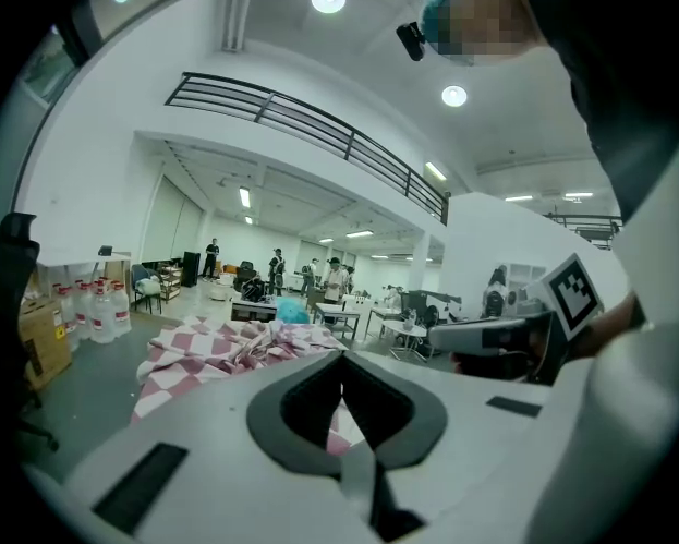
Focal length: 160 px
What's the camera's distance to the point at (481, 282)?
~9.5ft
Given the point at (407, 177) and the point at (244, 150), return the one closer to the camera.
the point at (244, 150)
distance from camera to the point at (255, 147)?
~5.5ft
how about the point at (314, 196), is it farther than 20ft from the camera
no
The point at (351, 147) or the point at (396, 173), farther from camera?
the point at (396, 173)
